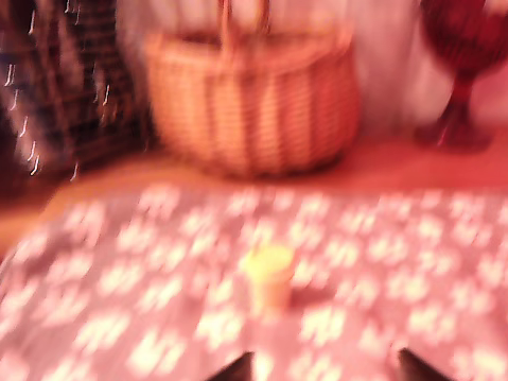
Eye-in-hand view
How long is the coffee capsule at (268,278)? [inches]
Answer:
Measured end to end, the coffee capsule at (268,278) is approximately 2.0in.
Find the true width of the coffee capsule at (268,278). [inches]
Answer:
Side to side, the width of the coffee capsule at (268,278) is about 1.1in.
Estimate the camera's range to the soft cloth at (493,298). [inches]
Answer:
From the viewpoint of this photo, the soft cloth at (493,298) is 13.7in away.
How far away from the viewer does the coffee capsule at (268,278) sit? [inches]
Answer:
Looking through the camera, the coffee capsule at (268,278) is about 12.1in away.
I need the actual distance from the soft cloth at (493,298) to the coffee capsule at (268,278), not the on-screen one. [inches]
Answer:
Going straight from the soft cloth at (493,298) to the coffee capsule at (268,278) covers 6.5in.
